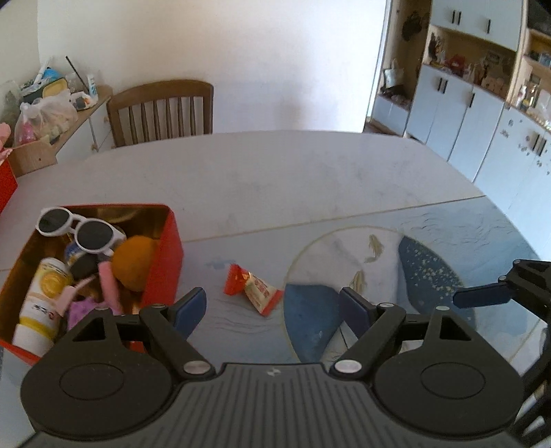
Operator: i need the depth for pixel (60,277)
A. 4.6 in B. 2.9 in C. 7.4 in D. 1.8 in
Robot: C. 7.4 in
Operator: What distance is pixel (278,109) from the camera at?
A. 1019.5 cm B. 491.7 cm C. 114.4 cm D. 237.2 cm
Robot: C. 114.4 cm
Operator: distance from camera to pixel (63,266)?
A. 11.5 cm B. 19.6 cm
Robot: B. 19.6 cm
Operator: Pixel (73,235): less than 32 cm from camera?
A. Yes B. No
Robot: A. Yes
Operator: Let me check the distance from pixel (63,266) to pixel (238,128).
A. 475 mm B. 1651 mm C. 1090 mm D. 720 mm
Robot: C. 1090 mm
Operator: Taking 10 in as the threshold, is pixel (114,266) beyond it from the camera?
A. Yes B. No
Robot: B. No
